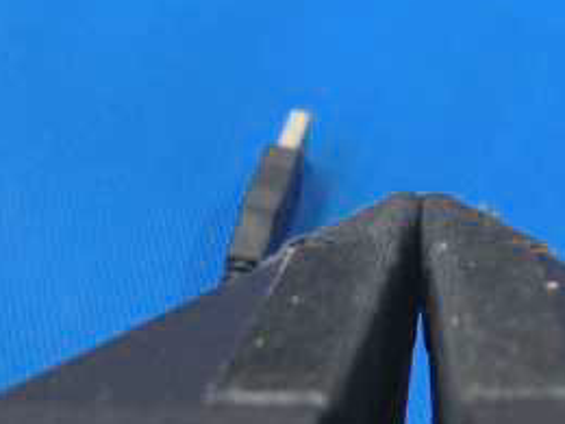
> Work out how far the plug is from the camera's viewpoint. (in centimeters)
26.8 centimeters.
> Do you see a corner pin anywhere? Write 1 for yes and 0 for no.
0
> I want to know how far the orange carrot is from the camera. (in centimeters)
Orange carrot not visible.
